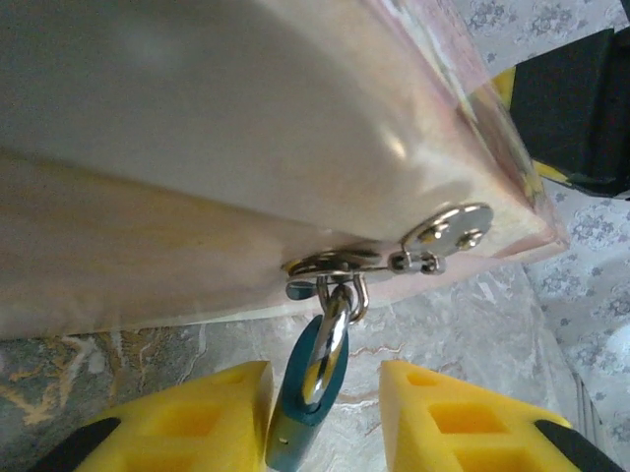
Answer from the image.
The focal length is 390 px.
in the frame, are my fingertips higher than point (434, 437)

Yes.

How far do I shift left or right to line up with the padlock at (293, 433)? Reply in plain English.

0.006 m left or so.

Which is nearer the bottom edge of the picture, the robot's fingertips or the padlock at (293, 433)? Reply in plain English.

The padlock at (293, 433) is closer to the bottom edge than the robot's fingertips.

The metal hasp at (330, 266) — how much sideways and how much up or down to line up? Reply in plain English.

Go 0.001 m right and 0.033 m up.

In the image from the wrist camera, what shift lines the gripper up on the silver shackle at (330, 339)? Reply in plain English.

That's 0.001 m right and 0.022 m up.

